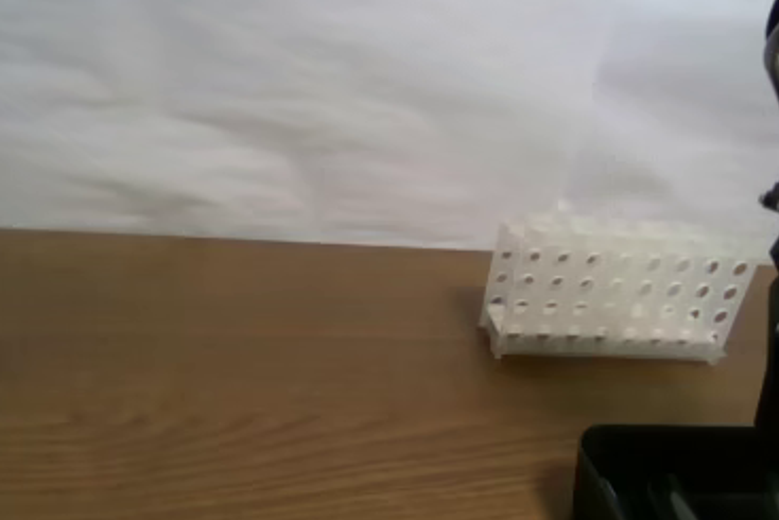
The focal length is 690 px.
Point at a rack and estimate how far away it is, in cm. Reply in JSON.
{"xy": [622, 285], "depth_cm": 48.5}
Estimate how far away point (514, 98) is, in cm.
59.6
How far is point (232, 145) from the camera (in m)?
0.588
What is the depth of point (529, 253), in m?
0.467
